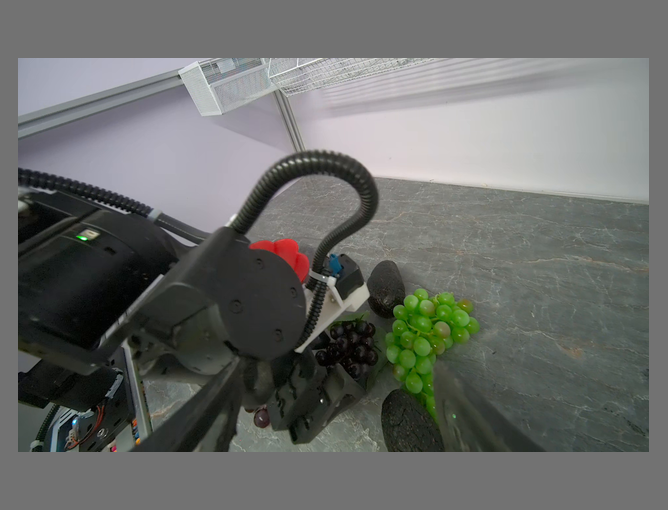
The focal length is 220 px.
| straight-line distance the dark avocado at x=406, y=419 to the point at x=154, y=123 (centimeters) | 82 |
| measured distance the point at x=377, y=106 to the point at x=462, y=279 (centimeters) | 48 |
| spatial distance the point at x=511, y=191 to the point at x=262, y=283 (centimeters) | 55 |
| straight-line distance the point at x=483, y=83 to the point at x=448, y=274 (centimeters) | 36 |
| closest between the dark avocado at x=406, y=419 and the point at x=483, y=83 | dark avocado at x=406, y=419 |
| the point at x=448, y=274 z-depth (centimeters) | 36 |
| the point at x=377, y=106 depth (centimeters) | 58 |
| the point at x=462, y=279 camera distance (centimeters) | 35 |
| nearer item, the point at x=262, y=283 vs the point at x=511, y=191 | point at x=262, y=283 |
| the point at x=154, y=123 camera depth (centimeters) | 59 |
